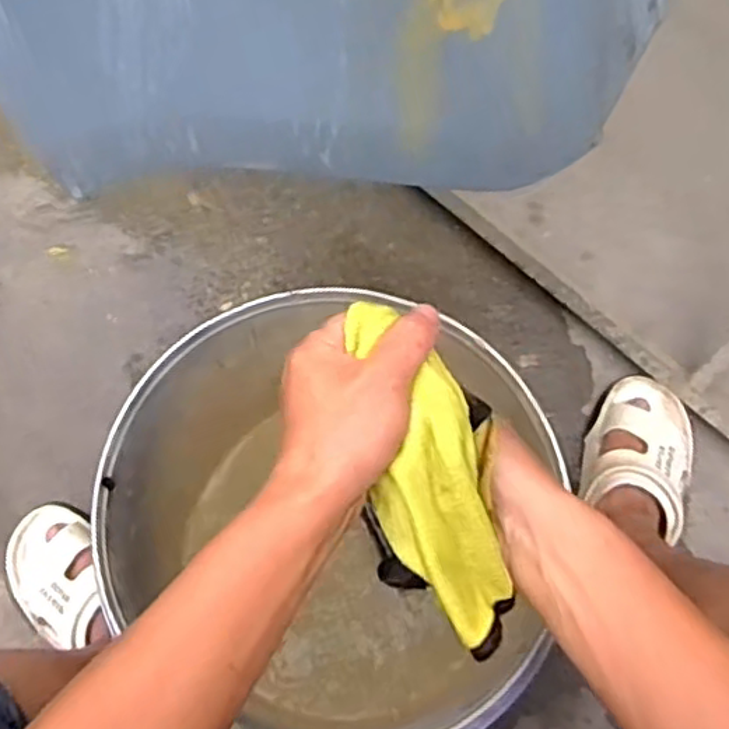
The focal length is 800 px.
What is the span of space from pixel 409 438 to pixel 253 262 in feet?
2.02

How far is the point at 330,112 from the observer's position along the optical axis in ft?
1.34

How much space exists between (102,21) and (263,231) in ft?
1.79

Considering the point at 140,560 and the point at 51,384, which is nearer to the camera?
the point at 140,560

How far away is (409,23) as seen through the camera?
347 millimetres

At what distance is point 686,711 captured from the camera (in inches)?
14.16

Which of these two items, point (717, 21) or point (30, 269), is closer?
point (30, 269)

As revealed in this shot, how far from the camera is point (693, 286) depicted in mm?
947

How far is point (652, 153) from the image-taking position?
1.04m

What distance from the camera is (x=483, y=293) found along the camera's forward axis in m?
0.97

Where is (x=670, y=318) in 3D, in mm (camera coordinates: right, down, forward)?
(357, -55, 953)

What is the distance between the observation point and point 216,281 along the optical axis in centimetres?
94.8

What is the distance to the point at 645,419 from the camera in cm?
85.0

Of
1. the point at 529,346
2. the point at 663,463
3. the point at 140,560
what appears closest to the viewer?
the point at 140,560

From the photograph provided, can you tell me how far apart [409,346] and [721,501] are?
61.0 cm

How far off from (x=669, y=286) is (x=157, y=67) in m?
0.71

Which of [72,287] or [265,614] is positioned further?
[72,287]

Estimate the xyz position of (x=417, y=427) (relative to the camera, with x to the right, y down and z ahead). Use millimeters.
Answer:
(25, 30, 386)

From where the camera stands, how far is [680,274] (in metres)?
0.95

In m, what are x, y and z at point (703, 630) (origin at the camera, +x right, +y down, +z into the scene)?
(0.151, 0.119, 0.373)

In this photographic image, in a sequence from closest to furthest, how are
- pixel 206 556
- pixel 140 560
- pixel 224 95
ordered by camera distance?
1. pixel 206 556
2. pixel 224 95
3. pixel 140 560

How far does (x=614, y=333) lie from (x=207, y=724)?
68.6 cm

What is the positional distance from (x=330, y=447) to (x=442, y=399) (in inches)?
2.34
